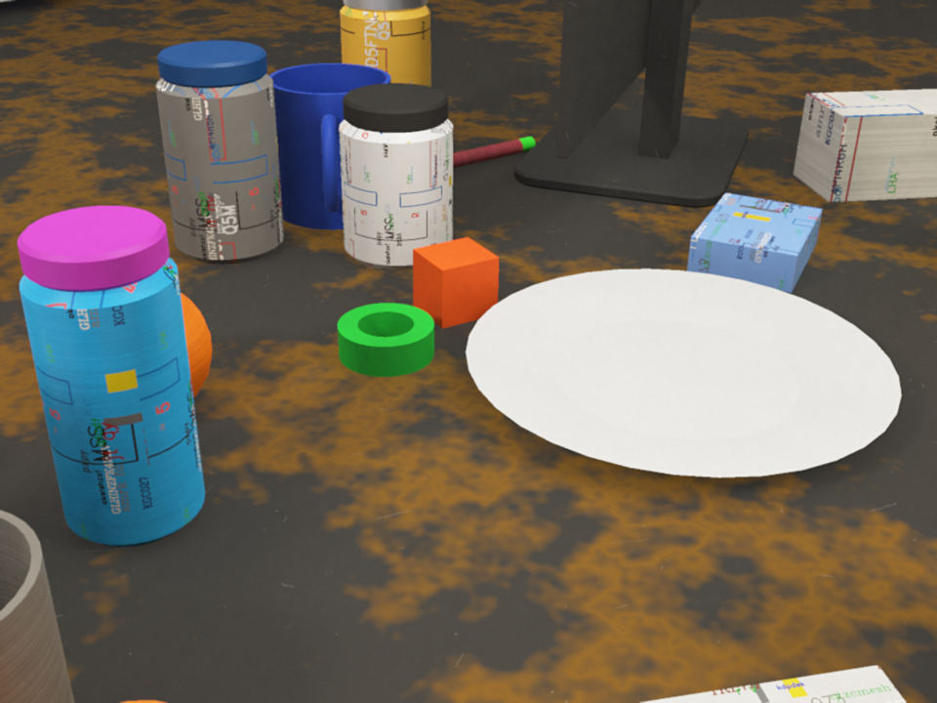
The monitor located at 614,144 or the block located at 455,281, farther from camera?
The monitor.
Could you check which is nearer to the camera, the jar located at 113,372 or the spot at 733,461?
The jar located at 113,372.
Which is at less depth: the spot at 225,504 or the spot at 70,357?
The spot at 70,357.
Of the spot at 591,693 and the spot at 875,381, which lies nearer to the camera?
The spot at 591,693.
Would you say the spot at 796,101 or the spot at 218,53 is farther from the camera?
The spot at 796,101.
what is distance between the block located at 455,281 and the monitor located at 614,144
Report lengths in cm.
35.6 centimetres.
